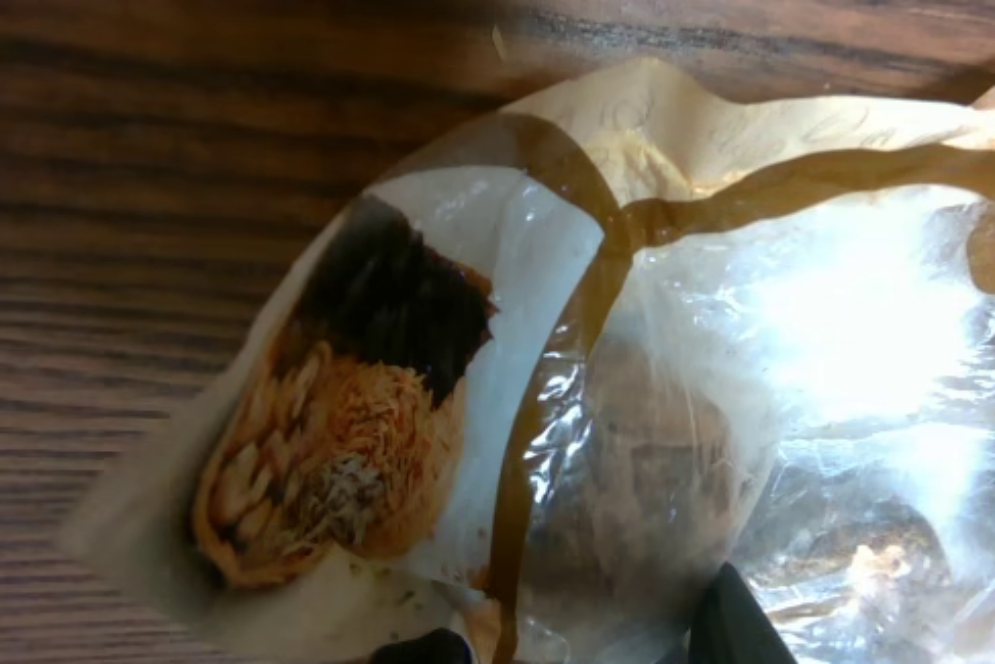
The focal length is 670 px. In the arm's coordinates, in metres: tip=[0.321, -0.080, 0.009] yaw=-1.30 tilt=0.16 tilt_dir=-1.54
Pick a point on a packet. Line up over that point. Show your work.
Packet: pixel (681, 336)
Going straight down, the gripper lands at: (560, 603)
Error right in the picture ≈ 0.015 m
Error up in the picture ≈ 0.039 m
Picture right, in the arm's axes = (cos(yaw), sin(yaw)) = (cos(-1.30), sin(-1.30)) = (0.267, -0.964)
Picture up, in the arm's axes = (-sin(yaw), cos(yaw)) = (0.964, 0.267)
Move = error right × picture right + error up × picture up = 0.015 × (0.267, -0.964) + 0.039 × (0.964, 0.267) = (0.042, -0.004) m
Goal = tip + move = (0.321, -0.080) + (0.042, -0.004) = (0.363, -0.084) m
Length of the move = √(0.042² + (-0.004)²) = 0.042 m
Already lined up (within 0.02 m)? 0.042 ≥ 0.02, so no
